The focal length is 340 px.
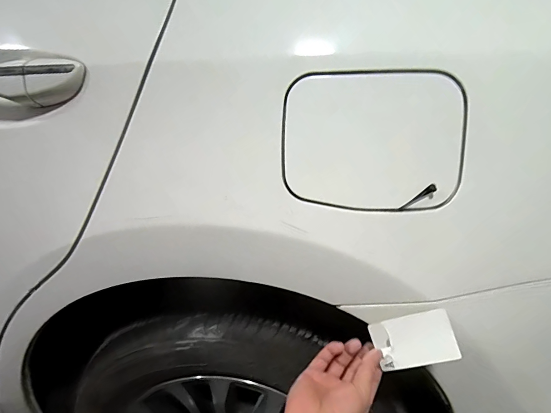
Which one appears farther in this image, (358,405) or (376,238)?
(376,238)

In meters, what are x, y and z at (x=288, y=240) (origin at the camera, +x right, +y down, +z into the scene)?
(0.014, 0.039, 0.390)

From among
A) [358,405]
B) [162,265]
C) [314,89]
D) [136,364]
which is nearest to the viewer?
[358,405]

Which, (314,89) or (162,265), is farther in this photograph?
(162,265)

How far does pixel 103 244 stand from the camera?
16.57 inches

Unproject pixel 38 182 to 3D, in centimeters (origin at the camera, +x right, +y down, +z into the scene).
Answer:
(-33.4, -3.4, 48.7)

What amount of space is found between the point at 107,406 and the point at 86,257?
33.1 cm

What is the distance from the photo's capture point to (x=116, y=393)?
1.886ft

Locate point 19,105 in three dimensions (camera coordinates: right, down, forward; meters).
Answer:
(-0.306, -0.121, 0.411)

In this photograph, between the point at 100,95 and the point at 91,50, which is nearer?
the point at 100,95

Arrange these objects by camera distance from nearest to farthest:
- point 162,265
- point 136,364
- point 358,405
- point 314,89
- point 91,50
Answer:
point 358,405, point 314,89, point 162,265, point 136,364, point 91,50

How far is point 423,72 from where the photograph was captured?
38.2 centimetres

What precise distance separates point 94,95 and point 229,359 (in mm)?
395

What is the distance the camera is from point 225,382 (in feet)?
1.780

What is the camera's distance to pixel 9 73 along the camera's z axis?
0.371 meters

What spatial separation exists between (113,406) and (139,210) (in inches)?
16.01

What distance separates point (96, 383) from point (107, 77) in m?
0.484

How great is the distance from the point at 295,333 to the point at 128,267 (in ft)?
0.828

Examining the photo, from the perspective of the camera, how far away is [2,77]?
1.200 feet

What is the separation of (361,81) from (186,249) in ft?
0.916

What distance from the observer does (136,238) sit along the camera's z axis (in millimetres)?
412

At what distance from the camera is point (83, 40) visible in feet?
2.025

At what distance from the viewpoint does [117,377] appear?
0.553m
